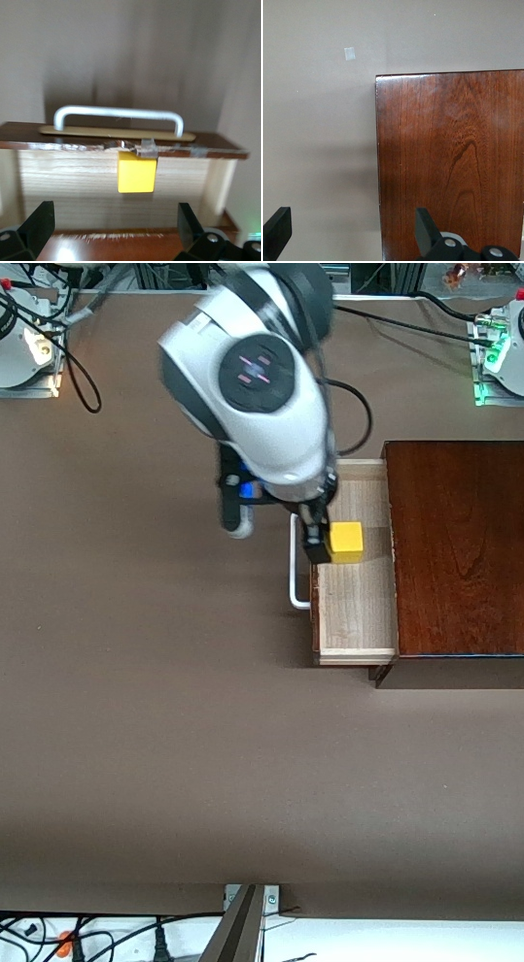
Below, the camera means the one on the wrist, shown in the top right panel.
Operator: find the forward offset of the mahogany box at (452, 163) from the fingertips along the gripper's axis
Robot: roughly 7.6 in
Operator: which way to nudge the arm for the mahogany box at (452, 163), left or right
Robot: right
